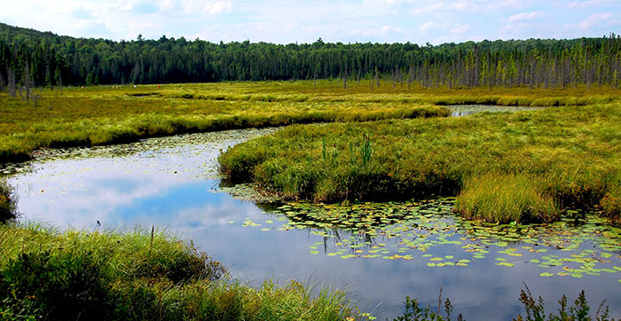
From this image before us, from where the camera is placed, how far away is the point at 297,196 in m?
14.2

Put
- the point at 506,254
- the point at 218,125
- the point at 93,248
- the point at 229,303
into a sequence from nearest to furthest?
the point at 229,303 < the point at 93,248 < the point at 506,254 < the point at 218,125

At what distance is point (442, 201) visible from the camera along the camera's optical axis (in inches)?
527

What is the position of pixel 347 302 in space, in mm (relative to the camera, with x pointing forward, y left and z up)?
(7594, -580, -2241)

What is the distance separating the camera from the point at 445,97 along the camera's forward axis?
226ft

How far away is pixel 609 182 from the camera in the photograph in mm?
12938

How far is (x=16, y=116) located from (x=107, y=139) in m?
15.9

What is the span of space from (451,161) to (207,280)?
33.8 feet

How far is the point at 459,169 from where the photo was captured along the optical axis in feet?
48.7

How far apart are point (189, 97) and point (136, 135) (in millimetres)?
47931

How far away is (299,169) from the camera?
14.8m

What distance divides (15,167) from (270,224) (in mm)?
13809

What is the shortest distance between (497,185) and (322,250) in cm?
515

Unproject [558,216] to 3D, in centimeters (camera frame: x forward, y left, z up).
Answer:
(1143, -587, -133)

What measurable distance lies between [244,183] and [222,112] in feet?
87.1

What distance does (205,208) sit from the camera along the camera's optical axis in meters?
13.7

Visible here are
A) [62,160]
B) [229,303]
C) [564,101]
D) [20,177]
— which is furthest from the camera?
[564,101]

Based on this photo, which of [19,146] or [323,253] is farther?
[19,146]

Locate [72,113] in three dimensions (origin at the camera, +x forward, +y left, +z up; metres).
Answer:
(40.75, 20.12, 3.93)

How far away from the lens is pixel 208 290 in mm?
7117

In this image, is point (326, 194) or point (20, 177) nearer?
point (326, 194)

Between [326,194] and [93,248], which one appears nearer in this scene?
[93,248]

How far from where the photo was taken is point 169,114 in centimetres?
3966
